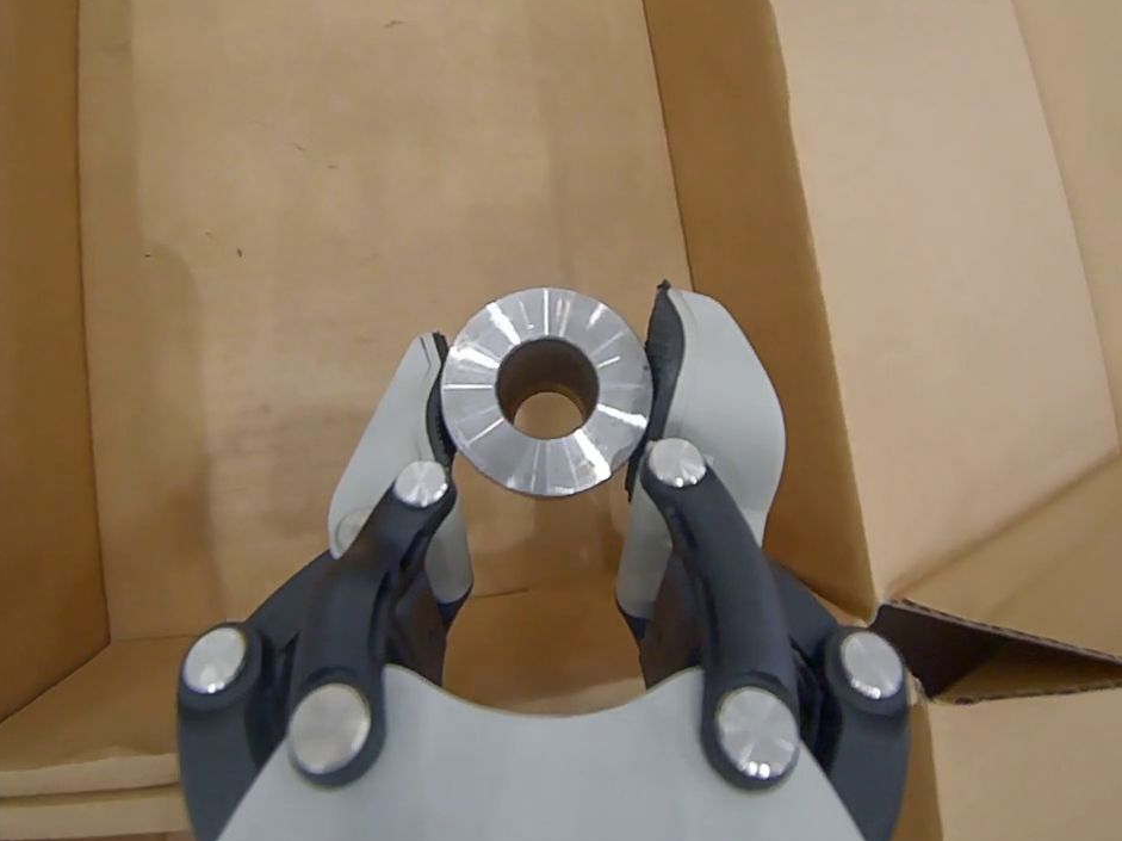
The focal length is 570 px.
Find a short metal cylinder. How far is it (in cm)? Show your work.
Pixel: (527, 345)
Opposite edges: (473, 317), (621, 466)
Size in the image = √((621 - 473)² + (466 - 317)²) = 210 px
Real size ≈ 4.0 cm
Depth = focal length × real size / size in the image = 570 × 4.0 / 210 = 10.9 cm
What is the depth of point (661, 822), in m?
0.051
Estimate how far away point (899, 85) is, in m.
0.173
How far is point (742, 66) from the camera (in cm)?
16.0
